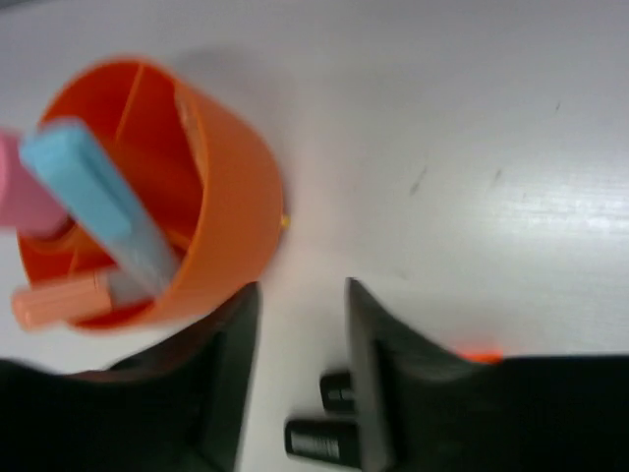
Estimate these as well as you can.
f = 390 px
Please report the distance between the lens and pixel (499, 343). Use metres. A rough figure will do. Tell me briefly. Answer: Its depth is about 0.21m.
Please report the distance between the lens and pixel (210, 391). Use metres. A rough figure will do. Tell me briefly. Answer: Its depth is about 0.08m.
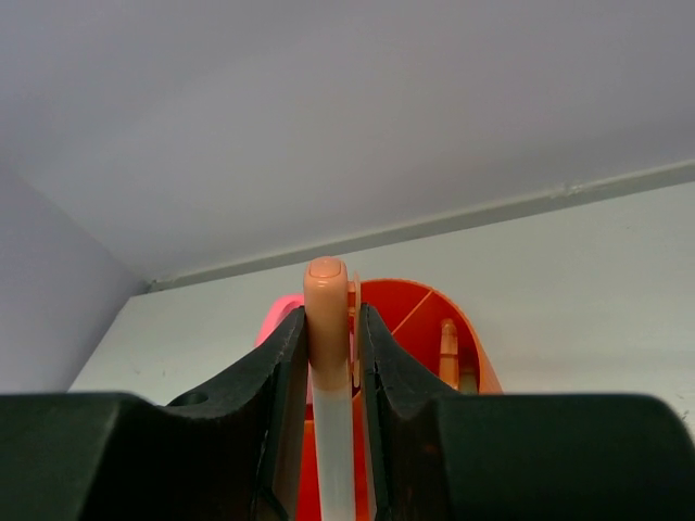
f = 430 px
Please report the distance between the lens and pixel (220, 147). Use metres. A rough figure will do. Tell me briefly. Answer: Its depth is about 0.45m.
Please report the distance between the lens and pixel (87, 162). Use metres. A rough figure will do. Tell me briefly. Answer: Its depth is about 0.51m.
